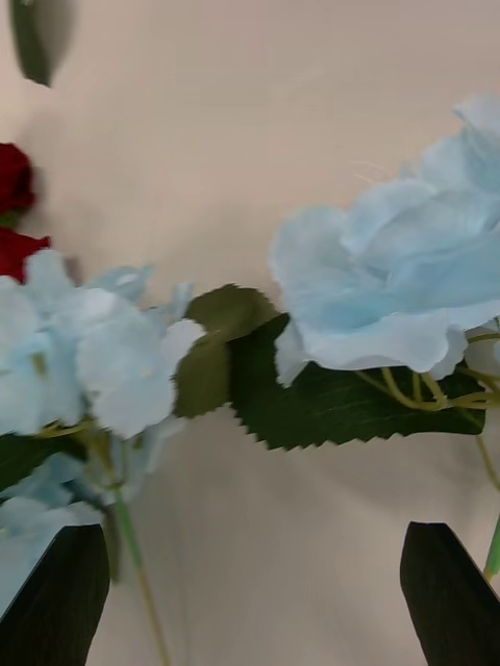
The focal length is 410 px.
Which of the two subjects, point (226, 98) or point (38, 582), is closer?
point (38, 582)

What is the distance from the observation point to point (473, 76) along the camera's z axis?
0.162 metres

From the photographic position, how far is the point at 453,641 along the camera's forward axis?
79mm

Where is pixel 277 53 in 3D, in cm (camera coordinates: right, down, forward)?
(1.7, -14.8, 21.3)

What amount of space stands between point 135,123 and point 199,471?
0.228m

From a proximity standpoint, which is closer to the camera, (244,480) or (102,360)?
(102,360)

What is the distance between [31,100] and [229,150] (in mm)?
235

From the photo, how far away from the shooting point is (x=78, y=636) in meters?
0.088

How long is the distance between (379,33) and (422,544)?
0.679 ft

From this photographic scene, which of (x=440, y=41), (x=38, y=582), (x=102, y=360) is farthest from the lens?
(x=440, y=41)

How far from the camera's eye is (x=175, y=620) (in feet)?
0.765

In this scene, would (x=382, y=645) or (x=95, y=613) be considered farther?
(x=382, y=645)

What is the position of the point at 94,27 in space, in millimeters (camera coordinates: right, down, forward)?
(-113, -231, 304)

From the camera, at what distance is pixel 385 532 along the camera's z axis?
0.172 metres

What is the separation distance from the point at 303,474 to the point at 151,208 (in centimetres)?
18.3

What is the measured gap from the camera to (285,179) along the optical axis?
0.678 feet

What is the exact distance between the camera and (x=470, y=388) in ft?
0.498

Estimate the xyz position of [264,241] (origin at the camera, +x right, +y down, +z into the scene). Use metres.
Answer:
(0.010, -0.048, 0.212)

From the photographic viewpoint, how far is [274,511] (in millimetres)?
202

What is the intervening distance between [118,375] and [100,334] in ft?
0.055

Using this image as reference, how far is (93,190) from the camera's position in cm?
29.4

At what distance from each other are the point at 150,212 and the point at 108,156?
0.065 meters

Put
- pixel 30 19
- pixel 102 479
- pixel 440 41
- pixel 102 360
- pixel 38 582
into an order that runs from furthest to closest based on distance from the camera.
pixel 30 19 > pixel 102 479 > pixel 440 41 > pixel 102 360 > pixel 38 582
